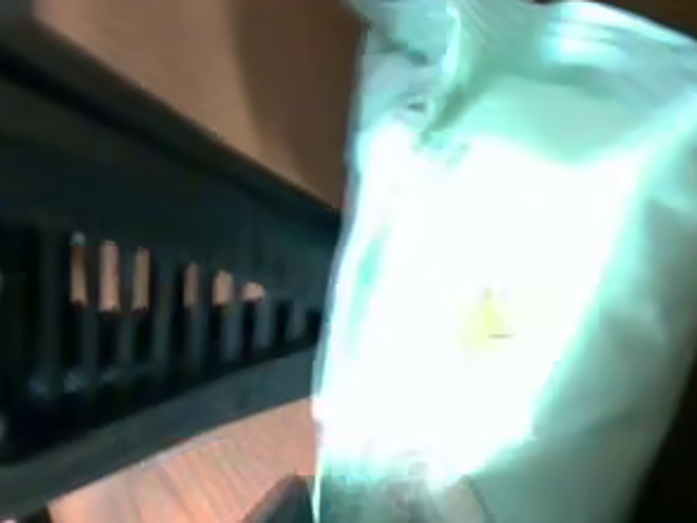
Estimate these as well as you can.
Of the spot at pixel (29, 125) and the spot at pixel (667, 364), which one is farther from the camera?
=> spot at pixel (29, 125)
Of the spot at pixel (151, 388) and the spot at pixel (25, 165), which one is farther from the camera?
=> spot at pixel (151, 388)
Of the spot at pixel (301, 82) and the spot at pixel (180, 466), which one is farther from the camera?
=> spot at pixel (180, 466)
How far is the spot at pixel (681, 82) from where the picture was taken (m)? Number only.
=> 0.070
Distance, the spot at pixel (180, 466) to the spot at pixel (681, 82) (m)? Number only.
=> 0.229
